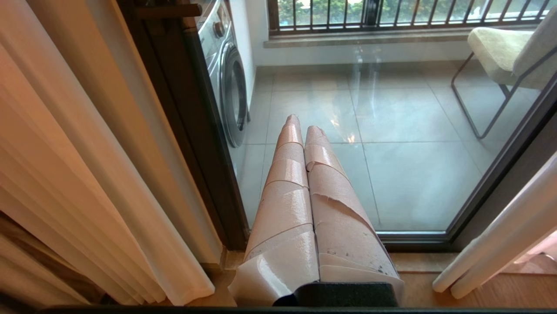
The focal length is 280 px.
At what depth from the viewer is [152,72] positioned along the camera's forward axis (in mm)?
643

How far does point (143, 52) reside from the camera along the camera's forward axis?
0.61 m

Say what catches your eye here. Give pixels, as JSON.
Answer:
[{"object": "chair", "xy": [501, 52]}]
